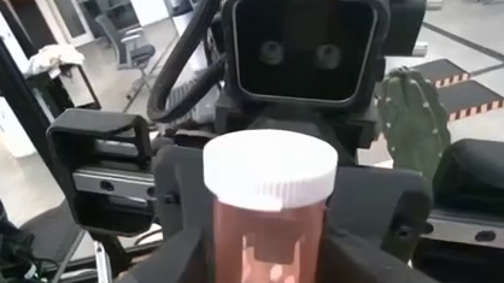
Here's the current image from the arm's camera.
If the arm on the image's right takes whichever of the two is further right, which does it take, the white cap at <269, 166> or the cactus? Answer in JSON.

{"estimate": "the cactus"}

If you stood opposite the camera facing the lens, which side is the cactus on, left or right? Answer in JSON.

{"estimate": "left"}

For the white cap at <269, 166> and the cactus to be equally far from the camera by moving only the cactus, should the cactus go away from the camera or toward the camera? Answer in JSON.

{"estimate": "toward the camera"}

A scanner reads this picture one horizontal line at a time, beginning with the bottom line. Which of the white cap at <269, 166> or the cactus does it reach first? Answer in JSON.

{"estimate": "the white cap"}

If y increases upward from the bottom of the image, is the y of the white cap at <269, 166> minus the y of the cactus negative or positive? Answer in JSON.

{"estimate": "negative"}

